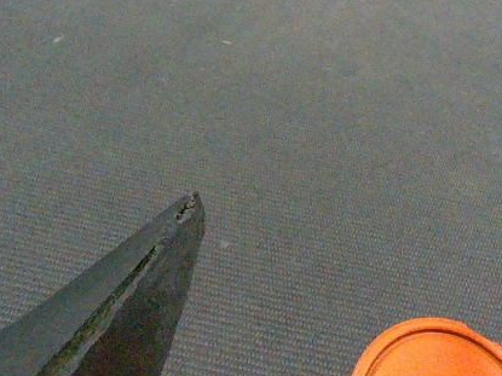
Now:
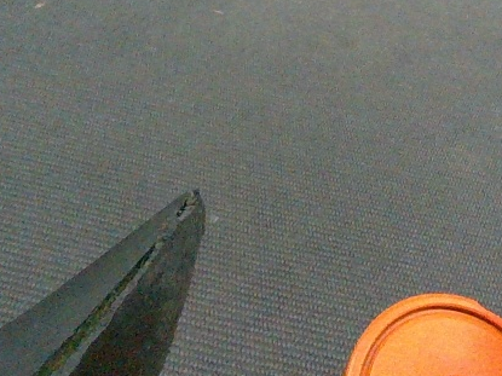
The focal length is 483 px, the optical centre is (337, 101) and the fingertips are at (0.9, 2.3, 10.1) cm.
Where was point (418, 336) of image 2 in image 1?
[414, 358]
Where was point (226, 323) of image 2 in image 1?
[237, 344]
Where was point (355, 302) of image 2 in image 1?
[358, 323]
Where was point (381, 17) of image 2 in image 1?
[382, 45]
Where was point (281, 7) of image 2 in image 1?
[286, 37]
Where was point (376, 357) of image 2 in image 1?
out of view
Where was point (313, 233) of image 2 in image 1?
[319, 257]
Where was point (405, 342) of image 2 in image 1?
[402, 363]
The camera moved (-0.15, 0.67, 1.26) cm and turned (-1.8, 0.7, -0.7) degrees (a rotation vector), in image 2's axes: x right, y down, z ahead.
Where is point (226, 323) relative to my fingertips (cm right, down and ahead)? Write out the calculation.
Same point in image 1: (237, 344)
Lens distortion: small
With the camera's turn undone = (237, 344) rotated by (1.8, -0.7, 0.7) degrees = (230, 325)
Parallax in x = 230 - 226 = 4 px, too small to triangulate
Estimated depth ~ 16.8 cm
Right of the camera = (x - centre x) * depth / focal length = (226 - 337) * 16.8 / 483 = -3.9 cm
Down from the camera = (y - centre y) * depth / focal length = (323 - 101) * 16.8 / 483 = 7.7 cm
From the fingertips = (right, down, depth) - fingertips = (-3.9, 7.7, 16.8) - (0.9, 2.3, 10.1) = (-4.8, 5.4, 6.7) cm
Between the fingers? no
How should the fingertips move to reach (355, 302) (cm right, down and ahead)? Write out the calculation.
Same point in image 1: (358, 323)
Lens distortion: small
With the camera's turn undone = (358, 323) rotated by (1.8, -0.7, 0.7) degrees = (349, 305)
Parallax in x = 349 - 355 = -6 px, too small to triangulate
Estimated depth ~ 17.8 cm
Right of the camera = (x - centre x) * depth / focal length = (355 - 337) * 17.8 / 483 = 0.7 cm
Down from the camera = (y - centre y) * depth / focal length = (302 - 101) * 17.8 / 483 = 7.4 cm
From the fingertips = (right, down, depth) - fingertips = (0.7, 7.4, 17.8) - (0.9, 2.3, 10.1) = (-0.2, 5.1, 7.7) cm
Between the fingers? no
